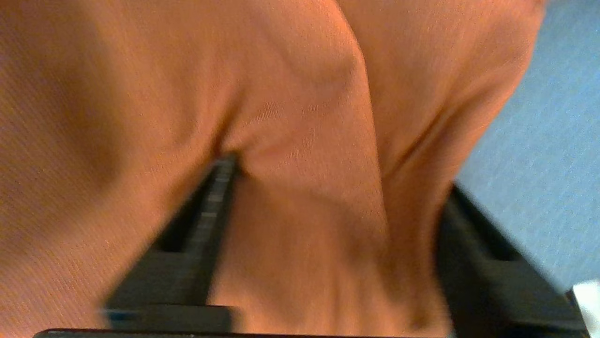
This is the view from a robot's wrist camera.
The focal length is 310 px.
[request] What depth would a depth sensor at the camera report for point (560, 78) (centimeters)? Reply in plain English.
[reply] It's 12.4 centimeters away.
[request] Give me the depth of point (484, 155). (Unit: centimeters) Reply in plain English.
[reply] Estimated at 13.4 centimeters.
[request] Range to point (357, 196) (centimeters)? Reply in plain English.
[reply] Roughly 11.0 centimeters.
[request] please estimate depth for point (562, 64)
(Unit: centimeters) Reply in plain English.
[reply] Looks like 12.2 centimeters.
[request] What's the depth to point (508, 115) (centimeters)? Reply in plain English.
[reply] Roughly 12.8 centimeters from the viewpoint.
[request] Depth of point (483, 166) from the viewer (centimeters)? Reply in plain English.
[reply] Point (483, 166) sits about 13.6 centimeters away.
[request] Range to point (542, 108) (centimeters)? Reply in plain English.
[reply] About 12.9 centimeters.
